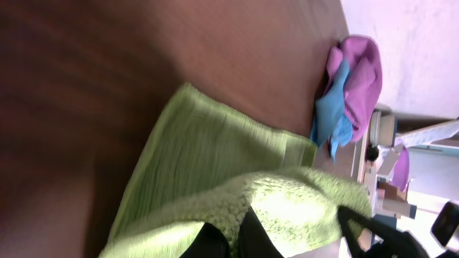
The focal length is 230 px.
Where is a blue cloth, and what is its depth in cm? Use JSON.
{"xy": [332, 125], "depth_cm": 36.4}
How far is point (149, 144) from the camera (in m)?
0.131
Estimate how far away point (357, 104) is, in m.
0.405
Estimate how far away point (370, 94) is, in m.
0.440
